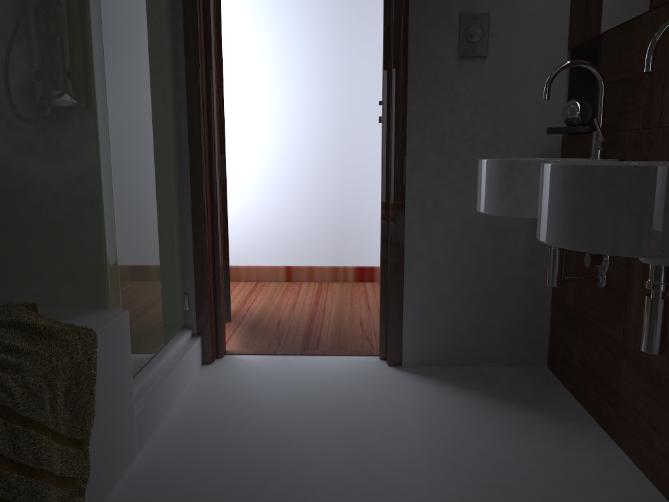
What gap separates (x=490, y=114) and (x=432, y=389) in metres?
1.09

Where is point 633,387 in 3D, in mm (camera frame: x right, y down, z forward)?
(867, 397, 1681)

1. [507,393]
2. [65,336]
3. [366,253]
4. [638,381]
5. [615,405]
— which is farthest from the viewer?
[366,253]

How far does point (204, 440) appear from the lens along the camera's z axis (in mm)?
1814

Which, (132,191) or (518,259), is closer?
(132,191)

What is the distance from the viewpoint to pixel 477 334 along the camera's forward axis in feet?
7.91

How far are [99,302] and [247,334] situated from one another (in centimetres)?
125

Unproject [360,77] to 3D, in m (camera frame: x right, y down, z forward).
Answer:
(0.17, -1.13, 3.78)

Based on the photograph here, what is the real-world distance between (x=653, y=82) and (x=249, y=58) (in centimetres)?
274

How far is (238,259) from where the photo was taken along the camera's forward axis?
401 centimetres

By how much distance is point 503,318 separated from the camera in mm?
2395

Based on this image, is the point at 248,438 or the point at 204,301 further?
the point at 204,301

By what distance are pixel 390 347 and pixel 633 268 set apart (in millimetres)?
1040

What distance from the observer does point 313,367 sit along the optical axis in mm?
2434

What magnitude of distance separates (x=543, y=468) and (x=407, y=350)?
0.85m

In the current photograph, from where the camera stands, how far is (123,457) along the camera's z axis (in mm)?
1609

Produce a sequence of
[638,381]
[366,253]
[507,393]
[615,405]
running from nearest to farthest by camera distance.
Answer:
[638,381]
[615,405]
[507,393]
[366,253]

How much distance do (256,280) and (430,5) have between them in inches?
91.2

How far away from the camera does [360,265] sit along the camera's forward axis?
399 centimetres

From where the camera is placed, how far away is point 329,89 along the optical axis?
380 cm

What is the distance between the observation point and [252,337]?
2806mm

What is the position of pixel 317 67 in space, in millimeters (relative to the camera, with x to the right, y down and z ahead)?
(-113, -1194, 3775)

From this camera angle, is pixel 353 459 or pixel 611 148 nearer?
pixel 353 459
